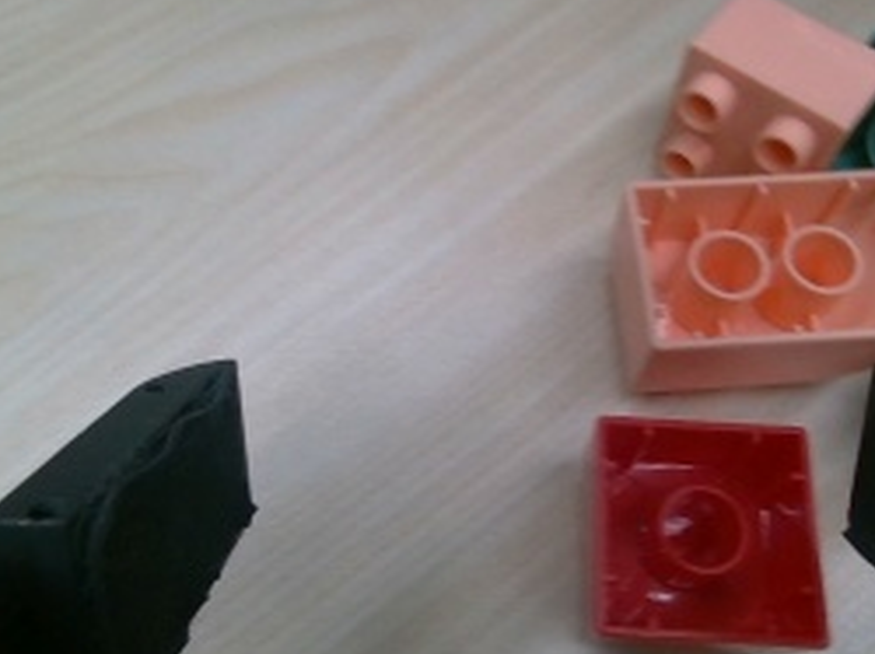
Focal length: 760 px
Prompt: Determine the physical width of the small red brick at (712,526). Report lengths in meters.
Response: ~0.033 m

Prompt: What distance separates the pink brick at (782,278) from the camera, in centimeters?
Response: ~12.8 cm

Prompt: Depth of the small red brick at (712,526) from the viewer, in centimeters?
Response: ~11.8 cm

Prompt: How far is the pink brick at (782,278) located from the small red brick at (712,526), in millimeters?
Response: ~44 mm

